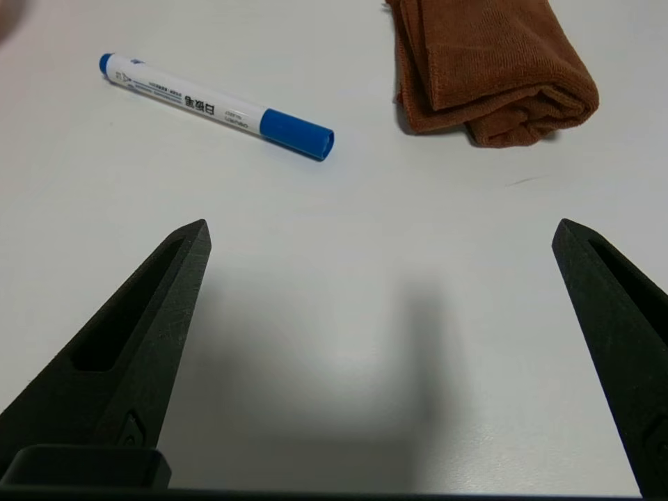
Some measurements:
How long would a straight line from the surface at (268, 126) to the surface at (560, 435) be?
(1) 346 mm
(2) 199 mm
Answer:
2
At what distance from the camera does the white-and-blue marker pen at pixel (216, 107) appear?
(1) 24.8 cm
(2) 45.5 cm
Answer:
1
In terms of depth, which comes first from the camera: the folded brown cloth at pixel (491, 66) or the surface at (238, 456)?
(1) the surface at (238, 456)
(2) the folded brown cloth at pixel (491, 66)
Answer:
1
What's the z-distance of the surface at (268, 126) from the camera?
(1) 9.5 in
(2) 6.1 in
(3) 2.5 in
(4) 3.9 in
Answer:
1
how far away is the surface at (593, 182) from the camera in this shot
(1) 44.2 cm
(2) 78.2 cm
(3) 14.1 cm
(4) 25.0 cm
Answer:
4
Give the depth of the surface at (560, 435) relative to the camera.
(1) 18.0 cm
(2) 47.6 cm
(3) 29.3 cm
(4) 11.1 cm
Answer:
1
